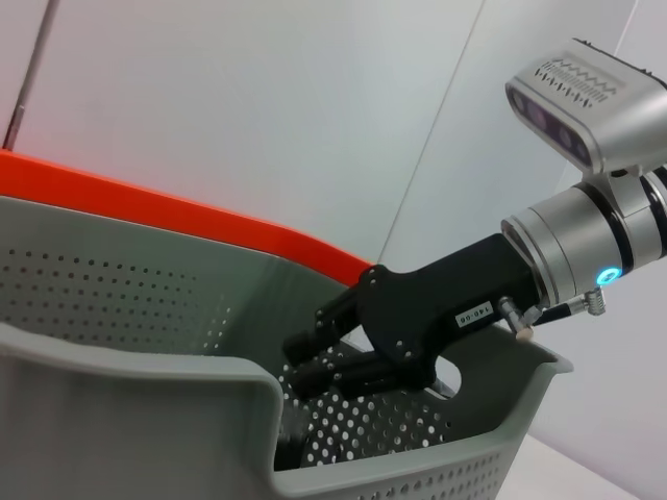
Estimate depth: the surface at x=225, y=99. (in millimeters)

461 millimeters from the camera.

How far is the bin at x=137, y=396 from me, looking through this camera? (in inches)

It's about 5.5 inches away.

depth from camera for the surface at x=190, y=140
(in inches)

I'd estimate 17.8 inches.

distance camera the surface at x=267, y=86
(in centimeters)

Around 48.3 centimeters.

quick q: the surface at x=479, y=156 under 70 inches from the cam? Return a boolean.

True

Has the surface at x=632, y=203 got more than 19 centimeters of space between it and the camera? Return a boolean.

True

